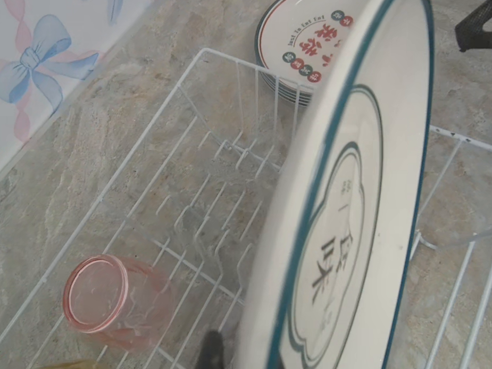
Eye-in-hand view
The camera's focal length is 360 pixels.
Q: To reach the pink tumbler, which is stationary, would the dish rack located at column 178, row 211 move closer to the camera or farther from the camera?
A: closer
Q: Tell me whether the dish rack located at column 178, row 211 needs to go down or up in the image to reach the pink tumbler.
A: down
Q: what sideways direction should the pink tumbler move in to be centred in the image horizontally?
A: right
